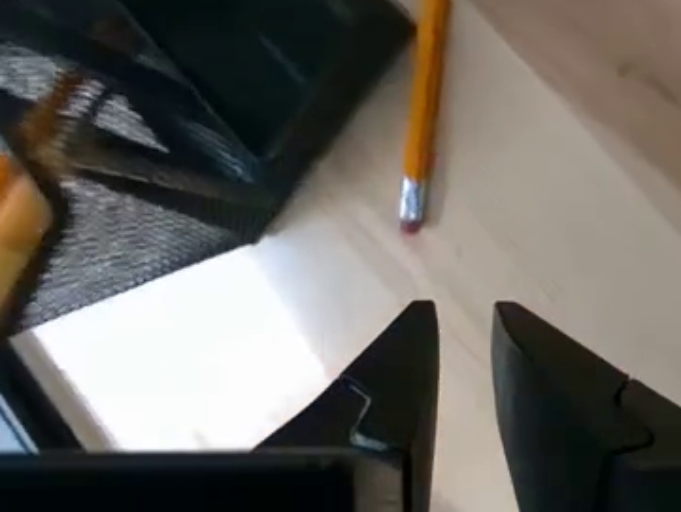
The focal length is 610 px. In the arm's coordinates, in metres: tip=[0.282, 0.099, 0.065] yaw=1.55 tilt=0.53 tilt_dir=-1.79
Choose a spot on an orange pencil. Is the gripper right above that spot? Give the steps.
Orange pencil: pixel (429, 50)
Where the gripper would land: (593, 233)
Error right in the image ~ -0.051 m
Error up in the image ~ 0.052 m
Image right, in the arm's axes = (cos(yaw), sin(yaw)) = (cos(1.55), sin(1.55)) = (0.021, 1.000)
Image up, in the arm's axes = (-sin(yaw), cos(yaw)) = (-1.000, 0.021)
Move = error right * image right + error up * image up = -0.051 * (0.021, 1.000) + 0.052 * (-1.000, 0.021) = (-0.053, -0.050) m
New position = tip + move = (0.282, 0.099) + (-0.053, -0.050) = (0.229, 0.049) m
Distance to move = sqrt((-0.053)**2 + (-0.050)**2) = 0.073 m
Lined up (within 0.02 m)? 0.073 >= 0.02, so no
